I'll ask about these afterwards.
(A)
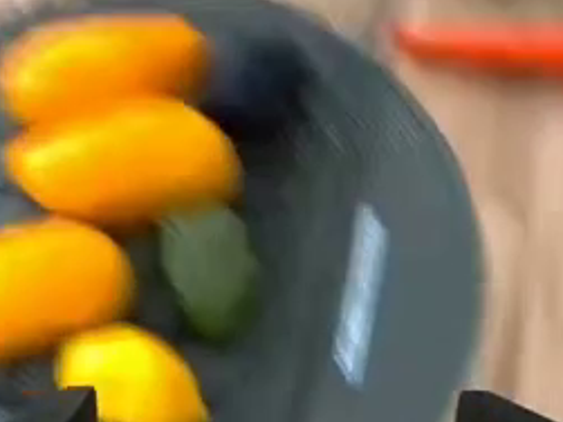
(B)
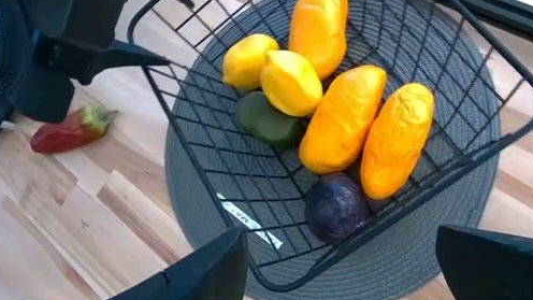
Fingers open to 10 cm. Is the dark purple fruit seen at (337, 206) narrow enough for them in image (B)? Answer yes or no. yes
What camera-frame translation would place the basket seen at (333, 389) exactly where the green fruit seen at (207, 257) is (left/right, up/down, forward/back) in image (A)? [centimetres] 6.4 to the left, 6.7 up, 2.3 back
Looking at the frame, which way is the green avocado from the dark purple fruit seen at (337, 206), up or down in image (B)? up
